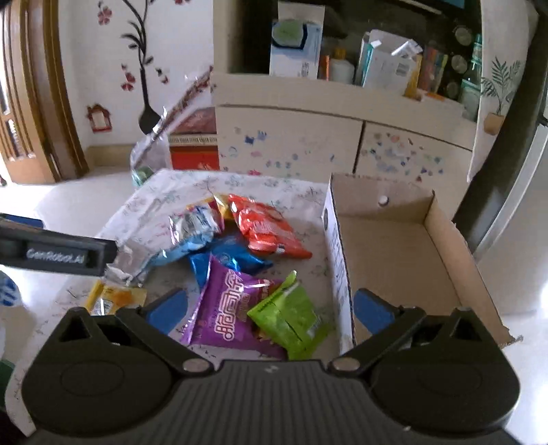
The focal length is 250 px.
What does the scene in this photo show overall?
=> A black gripper reaches over a pale, speckled table with colourful packets scattered across it. An open box stands to the right of the packets, and shelves holding various items are in the background.
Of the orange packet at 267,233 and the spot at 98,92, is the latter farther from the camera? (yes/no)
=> Yes
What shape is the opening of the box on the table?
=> Roughly rectangular
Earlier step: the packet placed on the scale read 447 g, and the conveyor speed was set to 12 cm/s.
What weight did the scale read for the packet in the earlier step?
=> The scale read 447 g.
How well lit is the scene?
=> The scene is brightly lit.
